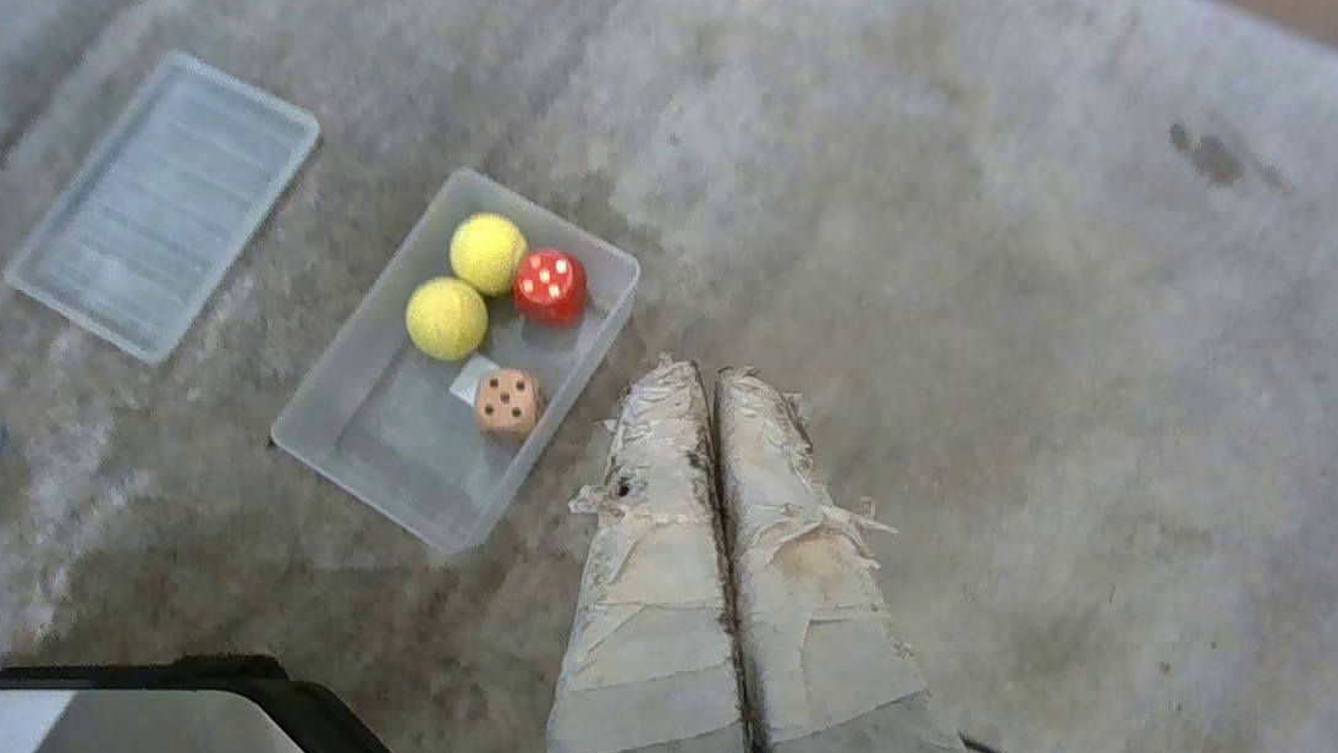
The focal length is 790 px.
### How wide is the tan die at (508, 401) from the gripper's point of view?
Approximately 0.053 m

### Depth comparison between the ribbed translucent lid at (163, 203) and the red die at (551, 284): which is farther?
The ribbed translucent lid

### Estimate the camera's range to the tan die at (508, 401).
Approximately 0.617 m

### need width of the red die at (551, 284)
Approximately 0.061 m

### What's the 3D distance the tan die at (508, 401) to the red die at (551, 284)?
Approximately 0.102 m

